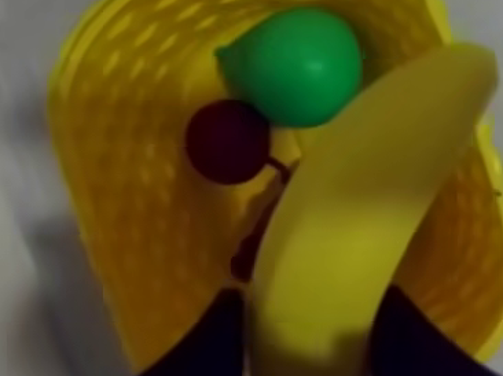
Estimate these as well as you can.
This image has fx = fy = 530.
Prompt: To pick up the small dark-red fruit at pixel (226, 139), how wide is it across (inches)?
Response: 2.0 in.

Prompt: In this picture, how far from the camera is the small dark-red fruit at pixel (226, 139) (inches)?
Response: 11.8 in.

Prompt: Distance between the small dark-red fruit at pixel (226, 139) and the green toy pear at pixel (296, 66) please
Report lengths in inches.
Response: 2.4 in.

